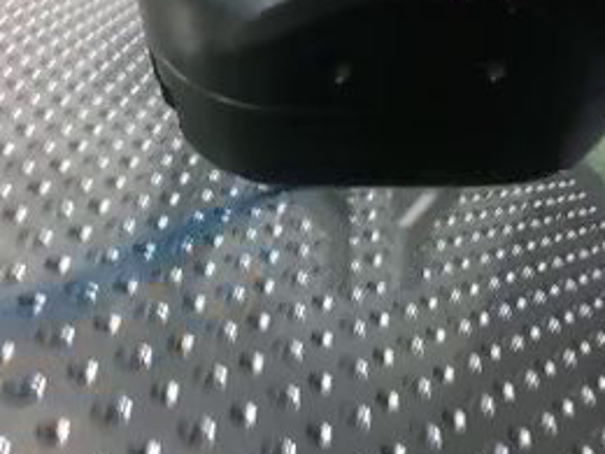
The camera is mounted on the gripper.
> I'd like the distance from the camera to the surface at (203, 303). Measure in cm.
Around 21.0 cm.
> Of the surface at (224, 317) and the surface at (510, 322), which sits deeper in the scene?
The surface at (510, 322).
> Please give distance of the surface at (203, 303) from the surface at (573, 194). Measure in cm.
Around 29.0 cm.
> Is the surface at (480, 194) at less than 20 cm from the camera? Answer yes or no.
No.
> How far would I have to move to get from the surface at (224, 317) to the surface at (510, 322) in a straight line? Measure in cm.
Around 11.3 cm.
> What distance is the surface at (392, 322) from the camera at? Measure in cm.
Around 23.4 cm.
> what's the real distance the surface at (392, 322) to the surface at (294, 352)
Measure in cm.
Around 4.5 cm.
